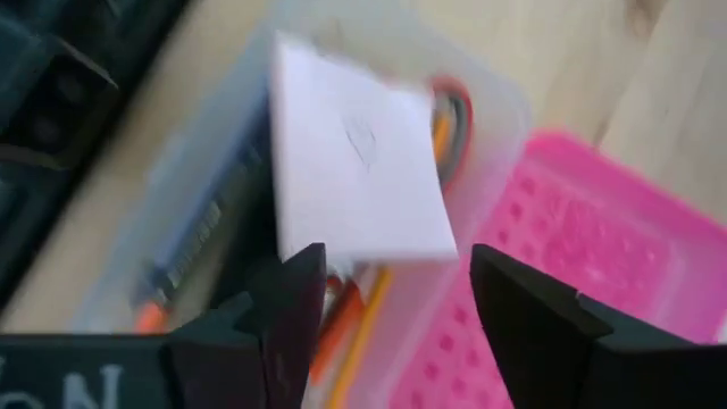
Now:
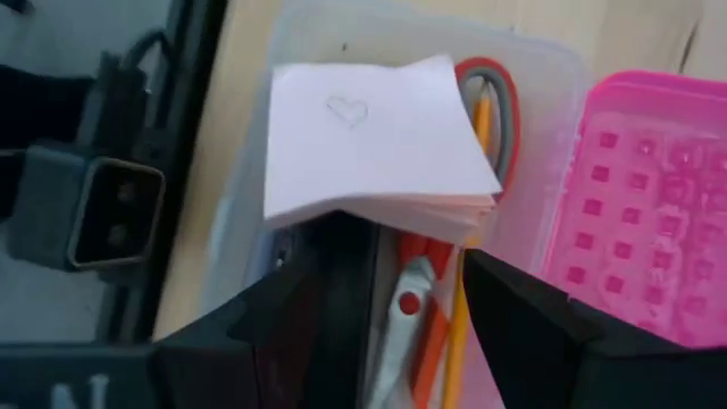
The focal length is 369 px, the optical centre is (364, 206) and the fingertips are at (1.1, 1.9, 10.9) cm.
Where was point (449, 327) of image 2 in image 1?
[363, 308]
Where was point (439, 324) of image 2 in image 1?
[354, 305]
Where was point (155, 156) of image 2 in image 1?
[110, 63]
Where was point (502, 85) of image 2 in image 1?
[463, 110]
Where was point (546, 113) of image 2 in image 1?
[492, 147]
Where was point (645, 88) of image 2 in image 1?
[569, 154]
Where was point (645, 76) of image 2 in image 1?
[570, 143]
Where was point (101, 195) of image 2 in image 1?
[45, 81]
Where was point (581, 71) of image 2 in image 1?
[527, 116]
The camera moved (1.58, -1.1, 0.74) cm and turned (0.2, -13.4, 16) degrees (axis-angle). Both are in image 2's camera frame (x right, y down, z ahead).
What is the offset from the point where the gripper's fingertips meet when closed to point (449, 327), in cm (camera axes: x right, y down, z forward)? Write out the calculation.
In image 1: (363, 308)
Lens distortion: small
Without the rotation = (363, 308) rotated by (-0.2, 13.4, -16) degrees = (480, 297)
Disparity in x = 480 − 449 = 31 px
Pixels from centre = 480 − 364 = 116 px
Depth = (focal length × move right − pixels from centre × move ahead) ÷ disparity = (369 × 1.58 − 116 × 0.74) ÷ 31 = (583.02 − 85.84) ÷ 31 = 497.18 ÷ 31 = 16.0 cm
Right of the camera = (x − centre x) × depth ÷ focal length = (449 − 364) × 16.0 ÷ 369 = 3.7 cm
Down from the camera = (y − centre y) × depth ÷ focal length = (327 − 206) × 16.0 ÷ 369 = 5.2 cm
Offset = (right, down, depth) − fingertips = (3.7, 5.2, 16.0) − (1.1, 1.9, 10.9) = (2.6, 3.3, 5.1) cm
Is that point where the fingertips would close? no
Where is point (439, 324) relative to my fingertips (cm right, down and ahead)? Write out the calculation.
In image 1: (354, 305)
Lens distortion: small
Without the rotation = (354, 305) rotated by (-0.2, 13.4, -16) degrees = (469, 296)
Disparity in x = 469 − 439 = 30 px
Pixels from centre = 469 − 364 = 105 px
Depth = (focal length × move right − pixels from centre × move ahead) ÷ disparity = (369 × 1.58 − 105 × 0.74) ÷ 30 = (583.02 − 77.7) ÷ 30 = 505.32 ÷ 30 = 16.8 cm
Right of the camera = (x − centre x) × depth ÷ focal length = (439 − 364) × 16.8 ÷ 369 = 3.4 cm
Down from the camera = (y − centre y) × depth ÷ focal length = (324 − 206) × 16.8 ÷ 369 = 5.4 cm
Offset = (right, down, depth) − fingertips = (3.4, 5.4, 16.8) − (1.1, 1.9, 10.9) = (2.3, 3.5, 5.9) cm
Is that point where the fingertips would close? no
